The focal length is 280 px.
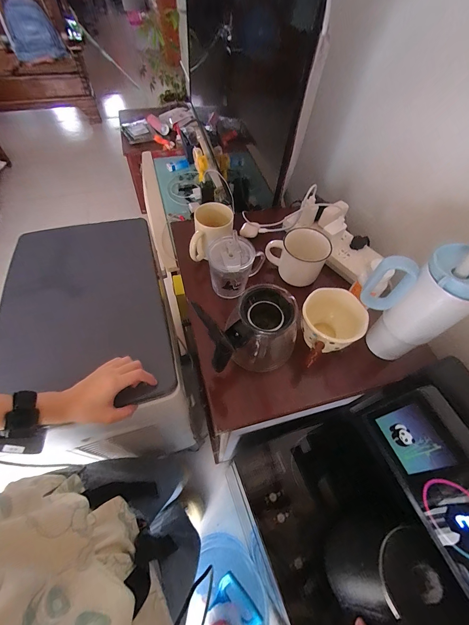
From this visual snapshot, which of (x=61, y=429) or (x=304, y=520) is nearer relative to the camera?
(x=61, y=429)

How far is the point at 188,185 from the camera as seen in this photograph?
1289 mm

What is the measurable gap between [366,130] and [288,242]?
42.0 centimetres

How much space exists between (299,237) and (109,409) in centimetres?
45.2

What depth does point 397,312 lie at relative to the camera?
1.412ft

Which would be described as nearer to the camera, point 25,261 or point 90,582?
point 90,582

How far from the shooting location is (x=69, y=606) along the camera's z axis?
223mm

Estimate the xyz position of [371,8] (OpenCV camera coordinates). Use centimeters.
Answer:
(27.0, -60.3, 54.5)

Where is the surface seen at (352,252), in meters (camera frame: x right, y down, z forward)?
(0.264, -0.134, 0.616)

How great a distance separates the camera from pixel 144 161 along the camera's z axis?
1521mm

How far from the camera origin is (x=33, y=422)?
36.9cm

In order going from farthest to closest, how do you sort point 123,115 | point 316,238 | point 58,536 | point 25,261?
point 123,115 → point 25,261 → point 316,238 → point 58,536

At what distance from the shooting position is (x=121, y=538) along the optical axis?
0.329 m

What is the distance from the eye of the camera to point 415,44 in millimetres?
560

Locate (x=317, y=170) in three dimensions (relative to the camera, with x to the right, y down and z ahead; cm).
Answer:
(24.6, -42.1, 81.8)

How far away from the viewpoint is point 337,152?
0.769 meters

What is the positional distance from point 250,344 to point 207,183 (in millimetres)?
915

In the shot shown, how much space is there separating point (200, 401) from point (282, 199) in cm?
84.4

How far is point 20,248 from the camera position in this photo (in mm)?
633

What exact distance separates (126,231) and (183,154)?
97.0 centimetres

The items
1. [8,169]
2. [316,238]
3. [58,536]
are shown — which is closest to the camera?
[58,536]

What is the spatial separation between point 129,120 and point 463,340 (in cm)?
211.5
